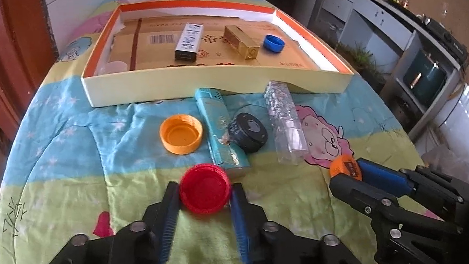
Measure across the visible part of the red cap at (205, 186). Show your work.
True span ~ 3.1 cm
Edges: (205, 163), (205, 213)
Apparent span = 213 - 163 = 50 px
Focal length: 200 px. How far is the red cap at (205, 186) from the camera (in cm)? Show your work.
Distance from the camera = focal length * true span / apparent span = 200 * 3.1 / 50 = 12.4 cm
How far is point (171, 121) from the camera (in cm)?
15.0
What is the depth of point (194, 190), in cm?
12.1
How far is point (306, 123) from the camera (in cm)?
17.6
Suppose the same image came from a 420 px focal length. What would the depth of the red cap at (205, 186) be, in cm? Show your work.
Distance from the camera = focal length * true span / apparent span = 420 * 3.1 / 50 = 26.0 cm
